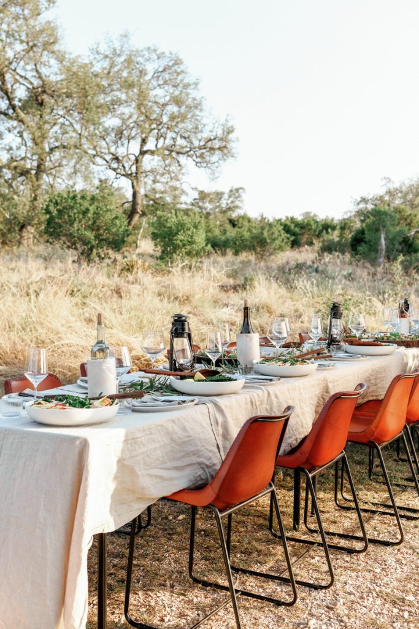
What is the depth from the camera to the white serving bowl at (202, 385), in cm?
269.8
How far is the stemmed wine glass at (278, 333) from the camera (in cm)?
362.3
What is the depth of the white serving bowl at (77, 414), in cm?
205.9
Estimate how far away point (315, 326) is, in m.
4.203
